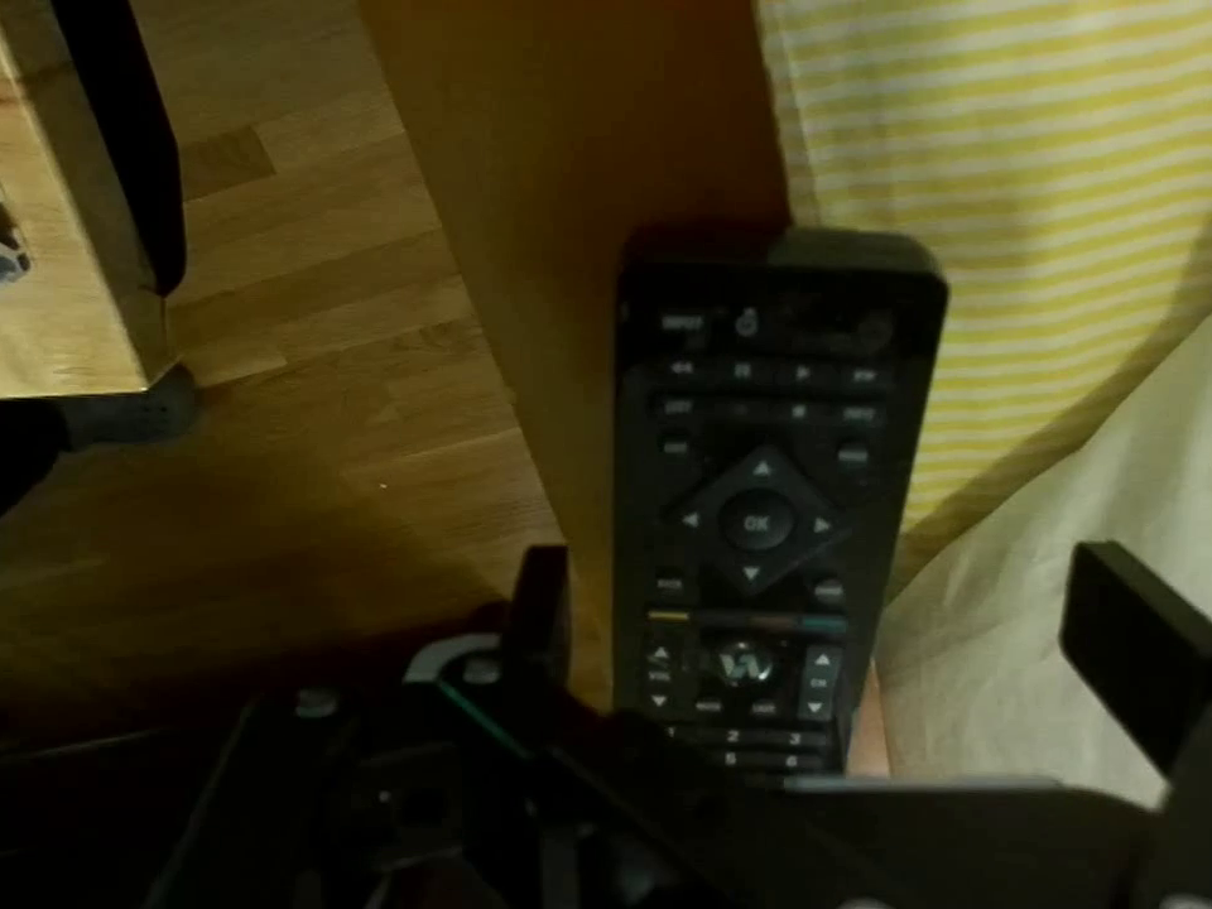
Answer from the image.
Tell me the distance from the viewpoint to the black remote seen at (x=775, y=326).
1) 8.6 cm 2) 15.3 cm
2)
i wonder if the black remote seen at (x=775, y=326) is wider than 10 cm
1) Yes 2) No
2)
